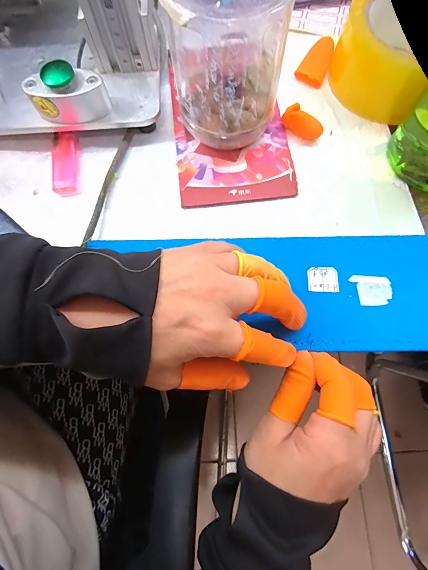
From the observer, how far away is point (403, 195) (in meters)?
0.24

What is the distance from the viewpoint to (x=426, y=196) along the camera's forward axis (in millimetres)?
240

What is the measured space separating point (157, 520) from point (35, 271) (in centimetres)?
22.1

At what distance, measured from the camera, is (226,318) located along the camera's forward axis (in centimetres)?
15.4

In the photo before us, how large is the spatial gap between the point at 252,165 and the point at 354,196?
85 millimetres

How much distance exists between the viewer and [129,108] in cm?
24.7

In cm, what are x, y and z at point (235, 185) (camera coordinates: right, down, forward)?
(1.7, -8.0, 24.4)

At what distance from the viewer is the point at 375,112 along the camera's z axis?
0.26 m

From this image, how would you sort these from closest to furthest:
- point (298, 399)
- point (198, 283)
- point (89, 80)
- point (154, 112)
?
point (198, 283), point (298, 399), point (89, 80), point (154, 112)

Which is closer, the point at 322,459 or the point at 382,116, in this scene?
the point at 322,459

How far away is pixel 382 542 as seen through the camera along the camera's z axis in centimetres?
69.9

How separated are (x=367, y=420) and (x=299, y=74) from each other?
0.28 metres

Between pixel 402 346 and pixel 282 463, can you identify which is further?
pixel 402 346

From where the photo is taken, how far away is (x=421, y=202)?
0.781ft

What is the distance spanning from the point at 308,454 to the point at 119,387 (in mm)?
255

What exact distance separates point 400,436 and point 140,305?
90.8 cm

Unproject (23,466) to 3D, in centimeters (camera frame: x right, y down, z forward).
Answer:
(-16.4, 15.6, 26.3)

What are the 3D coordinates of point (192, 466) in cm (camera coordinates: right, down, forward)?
(-1.8, 15.2, 25.6)

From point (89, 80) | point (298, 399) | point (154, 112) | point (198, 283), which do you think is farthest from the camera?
point (154, 112)

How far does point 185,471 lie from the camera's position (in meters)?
0.26

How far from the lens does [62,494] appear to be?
0.28 m

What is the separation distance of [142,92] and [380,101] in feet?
0.65

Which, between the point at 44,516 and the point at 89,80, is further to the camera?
the point at 44,516
